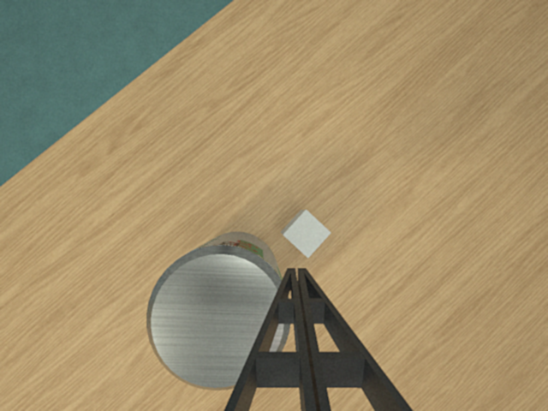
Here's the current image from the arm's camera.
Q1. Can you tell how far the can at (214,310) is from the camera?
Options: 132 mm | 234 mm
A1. 132 mm

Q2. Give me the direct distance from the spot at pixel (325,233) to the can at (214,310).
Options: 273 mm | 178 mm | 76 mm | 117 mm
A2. 117 mm

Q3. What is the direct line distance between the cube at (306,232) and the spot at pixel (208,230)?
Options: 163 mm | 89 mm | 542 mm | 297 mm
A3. 89 mm

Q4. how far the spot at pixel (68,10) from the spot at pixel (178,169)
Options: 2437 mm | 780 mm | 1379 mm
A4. 1379 mm

